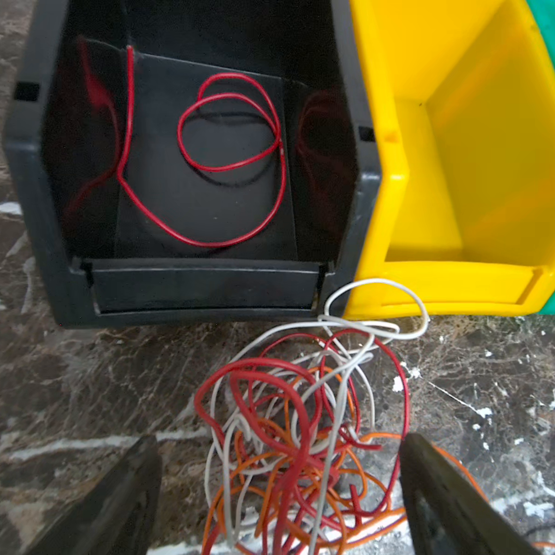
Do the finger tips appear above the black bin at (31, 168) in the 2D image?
no
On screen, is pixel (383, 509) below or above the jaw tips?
below
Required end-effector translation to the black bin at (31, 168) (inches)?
2.8 inches left, 2.9 inches up and 1.2 inches forward
